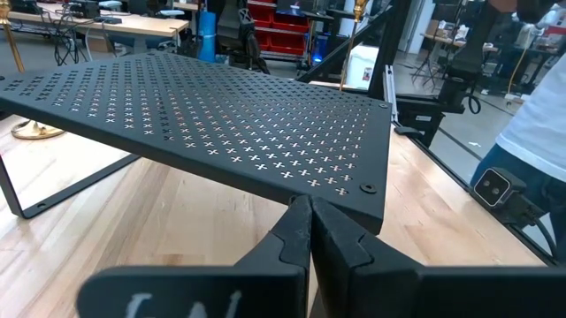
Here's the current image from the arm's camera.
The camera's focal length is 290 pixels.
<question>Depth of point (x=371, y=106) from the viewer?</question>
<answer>27.4 cm.</answer>
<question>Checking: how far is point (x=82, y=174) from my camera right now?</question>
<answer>34.2 cm.</answer>
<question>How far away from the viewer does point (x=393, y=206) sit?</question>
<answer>38.6 cm.</answer>
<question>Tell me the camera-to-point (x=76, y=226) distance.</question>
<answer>27.4 cm.</answer>
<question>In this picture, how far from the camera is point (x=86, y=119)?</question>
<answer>18.5 cm.</answer>
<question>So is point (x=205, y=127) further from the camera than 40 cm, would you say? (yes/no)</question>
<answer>No.</answer>
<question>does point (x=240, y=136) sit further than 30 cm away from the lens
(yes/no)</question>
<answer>No.</answer>
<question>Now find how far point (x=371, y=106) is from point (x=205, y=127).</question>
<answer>16.2 cm.</answer>
